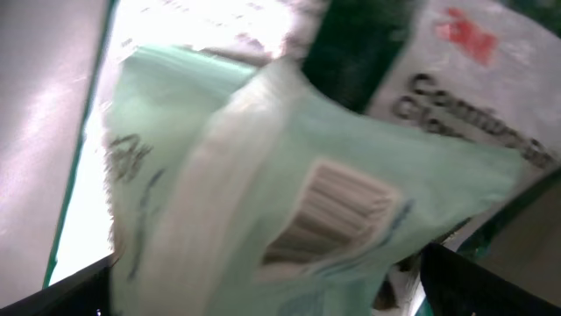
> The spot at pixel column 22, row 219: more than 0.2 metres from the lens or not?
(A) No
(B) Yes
A
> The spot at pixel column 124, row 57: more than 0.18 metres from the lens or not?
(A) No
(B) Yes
A
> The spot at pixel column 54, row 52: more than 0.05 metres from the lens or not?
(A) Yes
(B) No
A
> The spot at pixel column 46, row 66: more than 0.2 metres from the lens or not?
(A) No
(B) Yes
A
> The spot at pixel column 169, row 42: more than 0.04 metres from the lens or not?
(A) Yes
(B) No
A
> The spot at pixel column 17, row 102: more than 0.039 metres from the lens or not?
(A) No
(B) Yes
B
